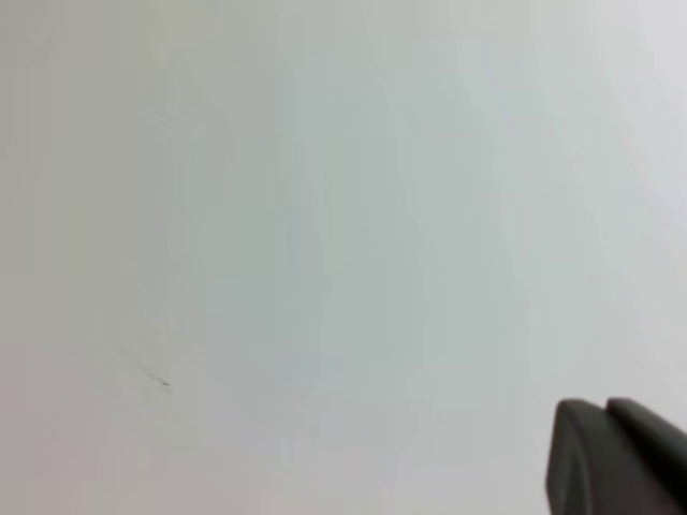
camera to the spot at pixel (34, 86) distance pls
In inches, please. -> About 18.2 inches.
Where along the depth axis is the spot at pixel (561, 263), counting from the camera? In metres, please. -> I'd estimate 0.447 metres.
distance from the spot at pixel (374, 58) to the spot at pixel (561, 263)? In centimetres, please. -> Best guess: 19.2 centimetres.
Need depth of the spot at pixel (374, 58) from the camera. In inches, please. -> 18.0 inches, roughly.
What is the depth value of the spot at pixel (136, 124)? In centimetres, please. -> It's 45.9 centimetres away.
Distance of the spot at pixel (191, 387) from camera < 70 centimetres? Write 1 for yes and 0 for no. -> 1
